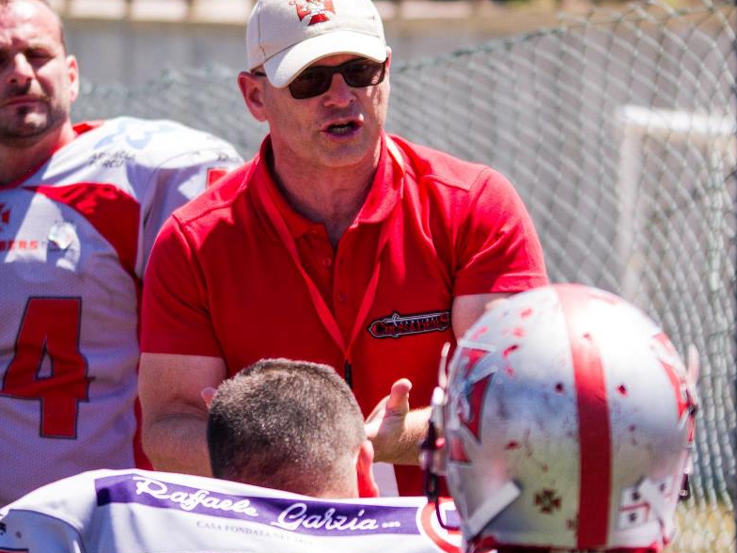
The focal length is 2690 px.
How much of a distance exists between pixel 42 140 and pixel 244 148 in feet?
19.2

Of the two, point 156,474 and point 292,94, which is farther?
point 292,94

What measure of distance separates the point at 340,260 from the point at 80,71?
1320 centimetres

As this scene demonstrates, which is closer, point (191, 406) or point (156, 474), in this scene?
point (156, 474)

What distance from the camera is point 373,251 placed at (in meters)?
6.71

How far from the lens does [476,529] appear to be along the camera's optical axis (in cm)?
401

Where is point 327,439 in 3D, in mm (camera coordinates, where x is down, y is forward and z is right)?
(297, 4898, -74)

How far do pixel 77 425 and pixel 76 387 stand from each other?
0.38 feet

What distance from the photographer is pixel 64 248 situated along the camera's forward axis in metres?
8.25

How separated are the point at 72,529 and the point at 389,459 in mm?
1579

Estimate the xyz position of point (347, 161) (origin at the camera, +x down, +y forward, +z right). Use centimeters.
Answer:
(-29, 673, -5)

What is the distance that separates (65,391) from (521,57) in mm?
7979

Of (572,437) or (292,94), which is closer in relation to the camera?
(572,437)

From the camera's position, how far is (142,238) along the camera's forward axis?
821cm

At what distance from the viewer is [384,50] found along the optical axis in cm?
681

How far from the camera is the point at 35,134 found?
843 cm

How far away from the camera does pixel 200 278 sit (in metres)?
6.76

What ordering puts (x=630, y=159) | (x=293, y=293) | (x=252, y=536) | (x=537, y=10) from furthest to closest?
(x=537, y=10) > (x=630, y=159) > (x=293, y=293) > (x=252, y=536)

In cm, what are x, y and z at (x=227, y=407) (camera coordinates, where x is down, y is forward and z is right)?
(24, 499, -26)

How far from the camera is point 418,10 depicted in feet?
62.9

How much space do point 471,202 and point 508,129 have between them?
28.1 ft

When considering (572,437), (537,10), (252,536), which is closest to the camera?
(572,437)

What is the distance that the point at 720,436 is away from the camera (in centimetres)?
1294
